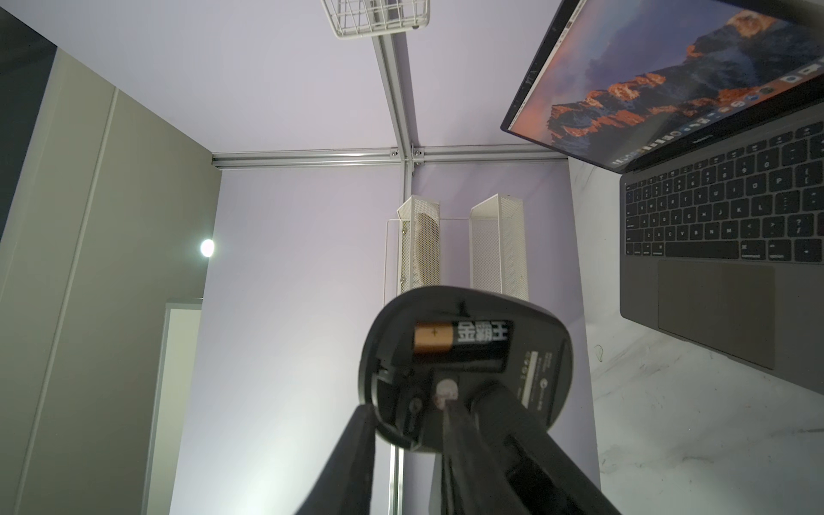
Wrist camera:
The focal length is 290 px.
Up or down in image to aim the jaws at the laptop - up
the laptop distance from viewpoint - 270 mm
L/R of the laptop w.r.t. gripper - right
